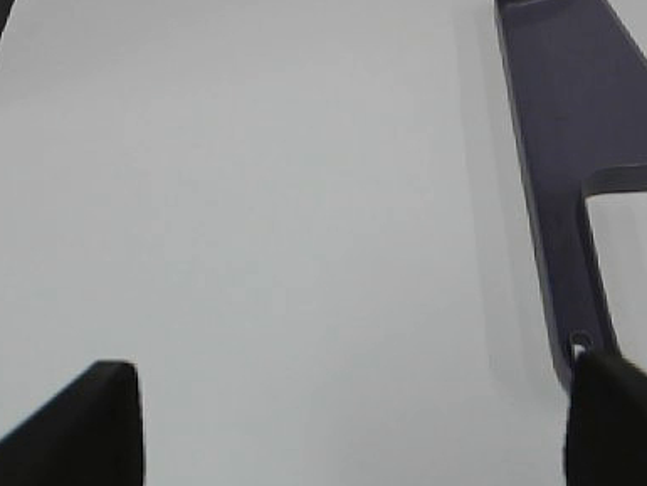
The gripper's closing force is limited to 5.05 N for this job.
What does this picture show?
A mostly bare, pale flat surface with a dark, raised-edged, tray-like object on the right and two black gripper fingers at the bottom corners.
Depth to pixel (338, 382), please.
418 millimetres
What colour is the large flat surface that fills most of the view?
It is a pale greyish white.
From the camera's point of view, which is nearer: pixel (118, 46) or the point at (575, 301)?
the point at (575, 301)
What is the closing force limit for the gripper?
The closing force limit is 5.05 N.
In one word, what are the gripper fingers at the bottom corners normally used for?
Grasping
